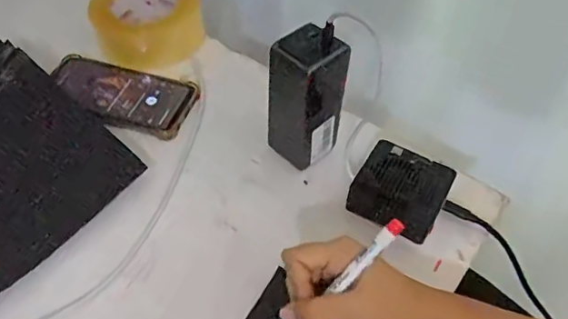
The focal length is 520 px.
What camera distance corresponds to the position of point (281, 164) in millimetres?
506

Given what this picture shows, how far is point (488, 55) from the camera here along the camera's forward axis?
0.617 m

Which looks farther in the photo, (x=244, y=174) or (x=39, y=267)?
(x=244, y=174)

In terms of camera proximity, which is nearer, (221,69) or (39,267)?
(39,267)

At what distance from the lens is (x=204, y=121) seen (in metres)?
0.537

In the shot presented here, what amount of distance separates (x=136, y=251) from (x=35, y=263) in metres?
0.083

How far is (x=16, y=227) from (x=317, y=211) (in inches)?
10.47

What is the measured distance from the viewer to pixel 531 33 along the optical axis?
571 mm

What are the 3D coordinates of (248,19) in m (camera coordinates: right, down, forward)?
(-0.059, -0.233, 0.859)

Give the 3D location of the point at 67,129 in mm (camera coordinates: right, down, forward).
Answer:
(-214, -30, 508)

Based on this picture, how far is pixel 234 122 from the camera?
532mm

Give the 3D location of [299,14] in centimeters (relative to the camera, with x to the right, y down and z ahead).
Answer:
(2.4, -22.3, 80.0)

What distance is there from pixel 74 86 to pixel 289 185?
0.256m

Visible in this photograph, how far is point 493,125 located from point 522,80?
2.96 inches

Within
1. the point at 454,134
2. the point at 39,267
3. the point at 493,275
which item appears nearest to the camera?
the point at 39,267

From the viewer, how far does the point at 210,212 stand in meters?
0.475

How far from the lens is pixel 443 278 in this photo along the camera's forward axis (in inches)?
17.45

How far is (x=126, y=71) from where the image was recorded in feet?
1.883

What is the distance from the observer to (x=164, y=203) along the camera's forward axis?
1.570 ft

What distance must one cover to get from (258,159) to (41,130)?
0.216m

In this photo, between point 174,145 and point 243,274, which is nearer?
point 243,274

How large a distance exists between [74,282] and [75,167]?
0.369ft

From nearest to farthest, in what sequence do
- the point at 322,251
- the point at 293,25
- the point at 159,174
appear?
the point at 322,251 < the point at 159,174 < the point at 293,25
